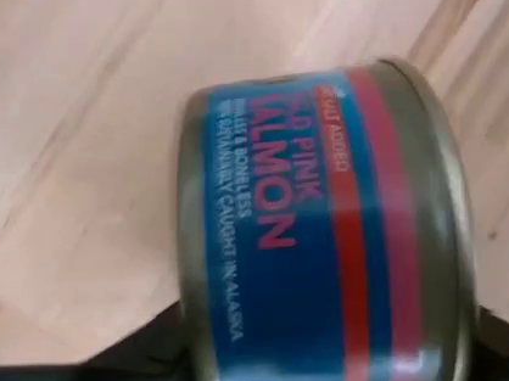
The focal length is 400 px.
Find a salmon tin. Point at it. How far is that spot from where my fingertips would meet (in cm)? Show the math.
Where the fingertips would meet: at (318, 282), depth ≈ 10.9 cm
Salmon tin: at (322, 228), depth ≈ 6.4 cm
Forward = object depth − fingertip depth = 6.4 − 10.9 = -4.5 cm
Right of the fingertips ≈ -0.4 cm
Down from the fingertips ≈ -1.6 cm
Total distance = √(forward² + right² + down²) = √((-4.5)² + (-0.4)² + (-1.6)²) = 4.8 cm
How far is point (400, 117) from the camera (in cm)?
7.0
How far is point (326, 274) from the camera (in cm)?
6.4
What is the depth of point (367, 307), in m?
0.064
